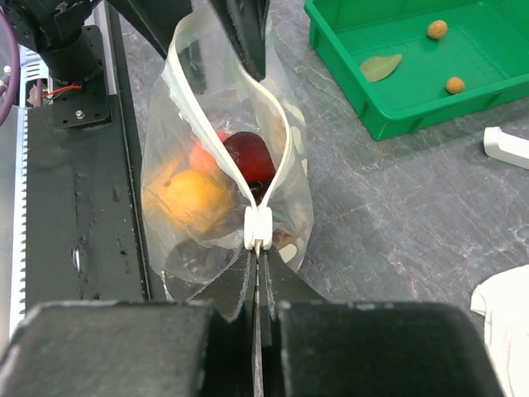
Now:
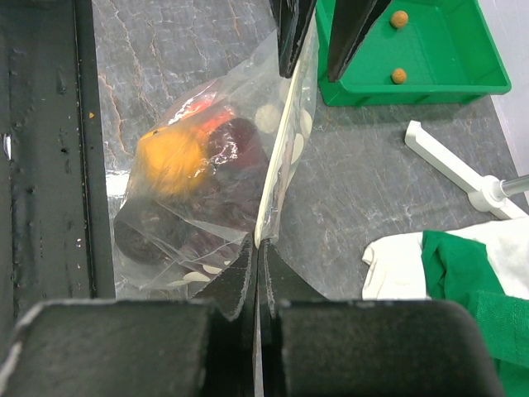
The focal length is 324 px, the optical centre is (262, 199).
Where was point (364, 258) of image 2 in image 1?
[474, 308]
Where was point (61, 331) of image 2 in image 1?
on the gripper
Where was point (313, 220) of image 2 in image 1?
[392, 271]
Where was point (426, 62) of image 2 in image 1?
[487, 60]
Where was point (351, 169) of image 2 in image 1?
[425, 202]
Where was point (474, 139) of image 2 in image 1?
out of view
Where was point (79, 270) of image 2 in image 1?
hidden
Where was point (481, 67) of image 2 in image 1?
out of view
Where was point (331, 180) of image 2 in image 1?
[404, 220]
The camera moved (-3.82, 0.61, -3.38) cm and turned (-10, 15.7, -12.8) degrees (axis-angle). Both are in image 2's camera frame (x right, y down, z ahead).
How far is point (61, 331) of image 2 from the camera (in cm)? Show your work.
In image 1: it moves with the camera, so can't triangulate
Depth by eye ≈ 3.2 cm
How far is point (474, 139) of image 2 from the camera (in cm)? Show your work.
In image 1: out of view, so can't triangulate
Depth by eye ≈ 58.4 cm
